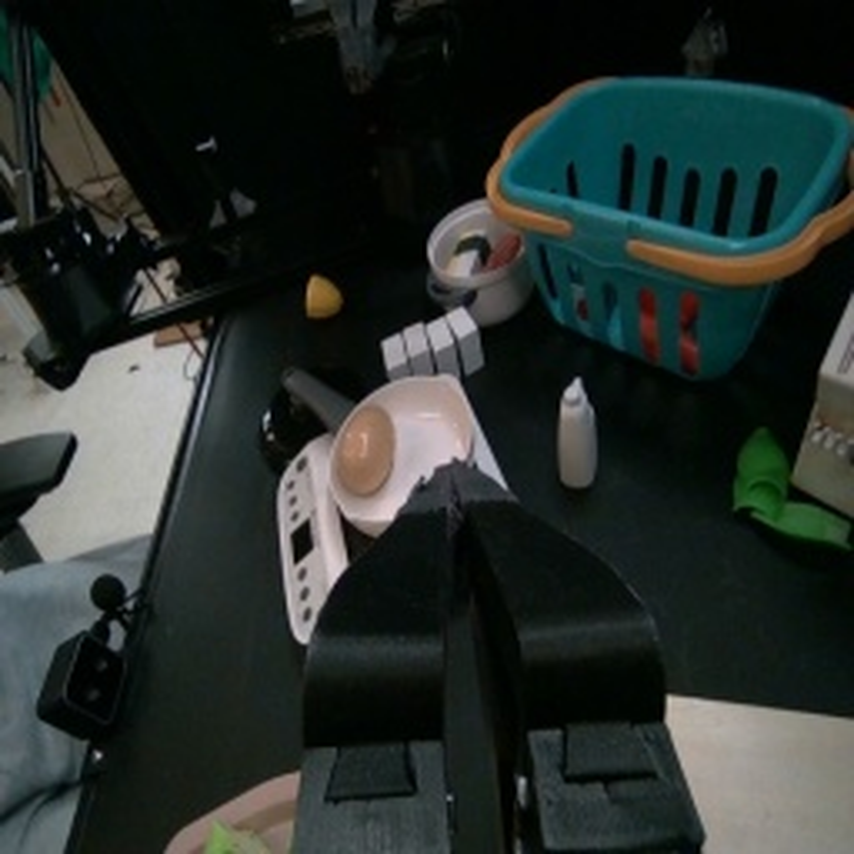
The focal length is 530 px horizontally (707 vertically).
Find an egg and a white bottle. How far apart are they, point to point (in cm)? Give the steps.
Egg: pixel (368, 442), depth: about 38.7 cm
White bottle: pixel (578, 435), depth: about 37.9 cm
Gap across the image: about 15.3 cm
Depth gap = 38.7 - 37.9 = 0.8 cm
Straight-line distance = sqrt(gap across the image^2 + depth gap^2) = sqrt(15.3^2 + 0.8^2) = 15.3 cm
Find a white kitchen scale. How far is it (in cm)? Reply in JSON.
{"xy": [328, 548], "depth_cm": 38.9}
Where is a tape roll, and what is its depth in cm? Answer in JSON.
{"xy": [478, 245], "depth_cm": 53.9}
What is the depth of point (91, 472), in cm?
159.6
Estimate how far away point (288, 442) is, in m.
0.491
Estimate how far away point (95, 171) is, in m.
2.717
